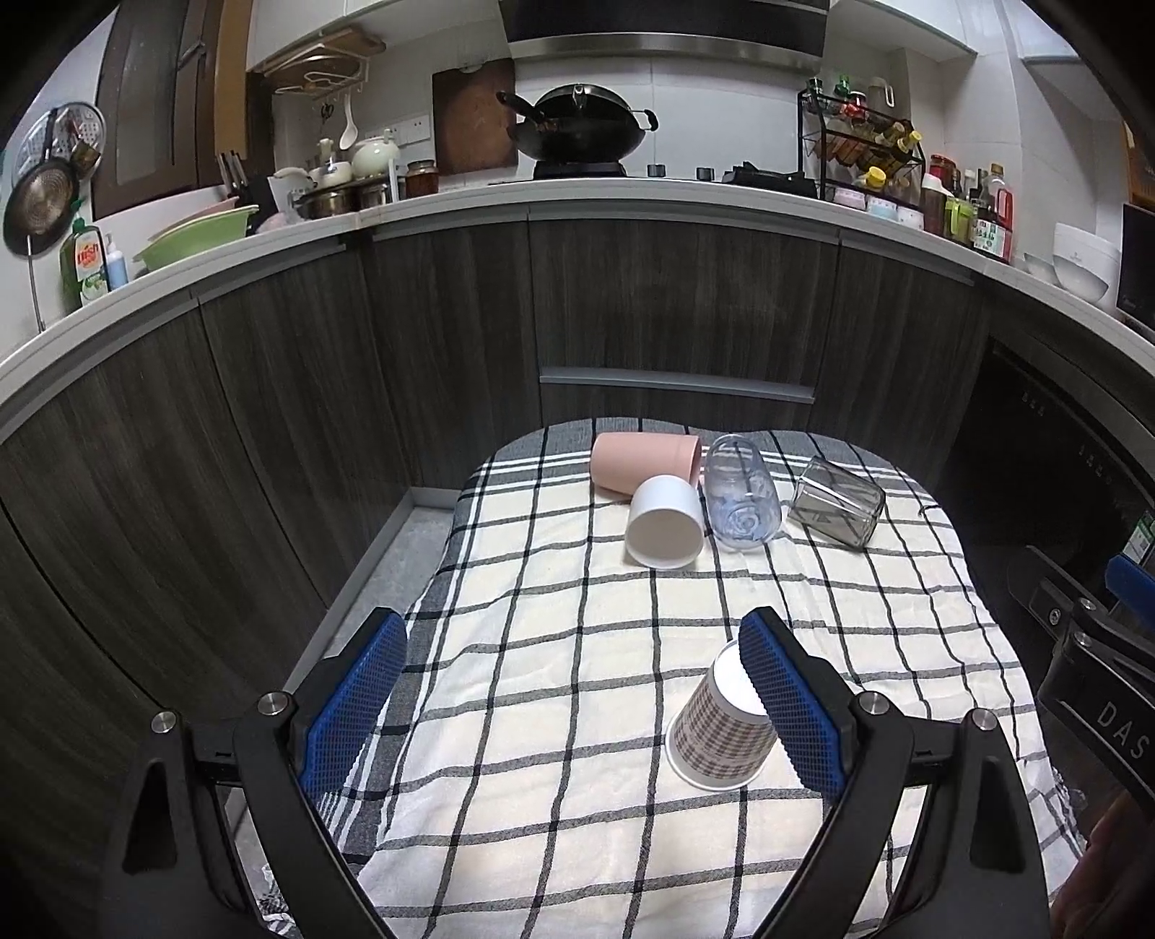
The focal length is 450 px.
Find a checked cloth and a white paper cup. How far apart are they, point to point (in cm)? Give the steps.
Checked cloth: at (511, 797), depth: about 23.4 cm
White paper cup: at (663, 529), depth: about 37.2 cm
Difference in the image plane: about 20.0 cm
Depth difference = 37.2 - 23.4 = 13.8 cm
Straight-line distance = sqrt(difference in the image plane^2 + depth difference^2) = sqrt(20.0^2 + 13.8^2) = 24.3 cm
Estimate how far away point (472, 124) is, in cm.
100.7
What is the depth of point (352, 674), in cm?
7.8
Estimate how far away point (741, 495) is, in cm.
43.5
